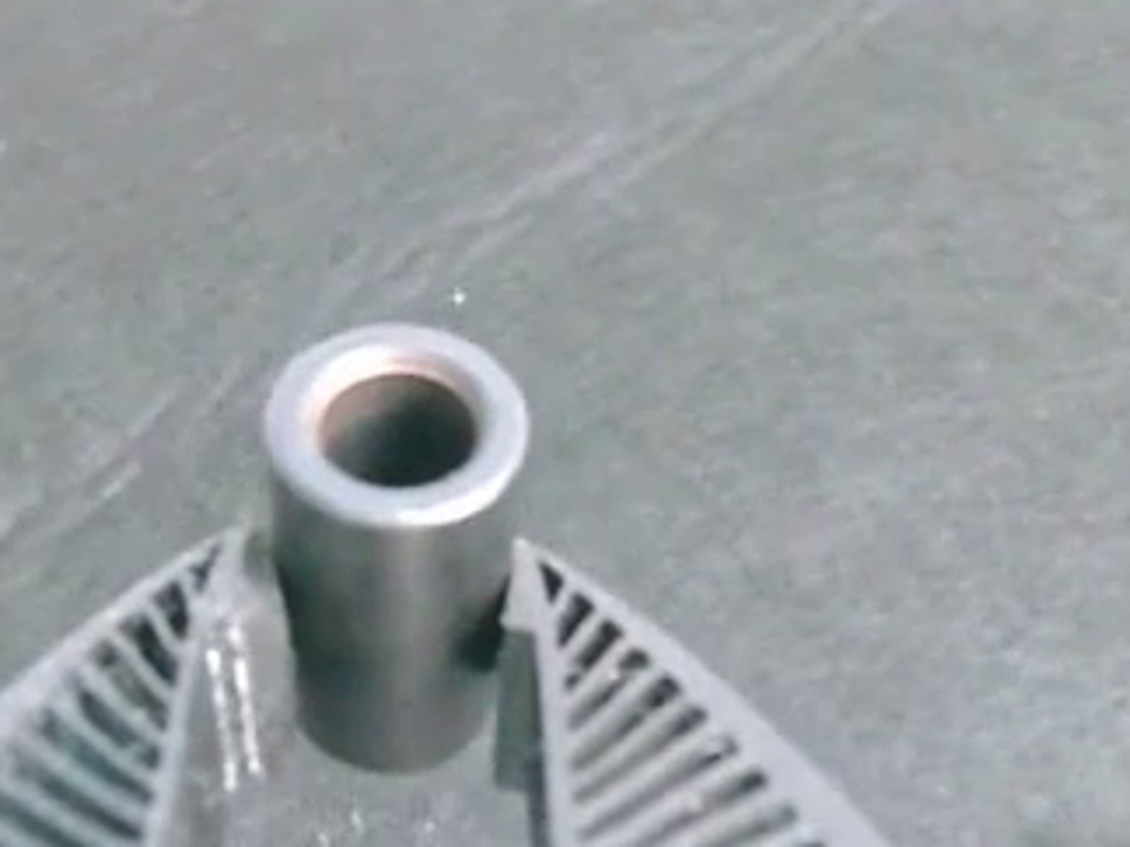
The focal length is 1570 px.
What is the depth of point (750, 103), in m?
0.333
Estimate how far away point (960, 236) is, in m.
0.309
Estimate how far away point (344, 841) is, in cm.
24.2
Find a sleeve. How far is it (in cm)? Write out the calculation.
Location: (397, 519)
Endpoints: (271, 547), (512, 547)
Size in the image = 512 - 271 = 241 px
True size: about 1.8 cm
Depth = focal length * true size / size in the image = 1570 * 1.8 / 241 = 11.7 cm
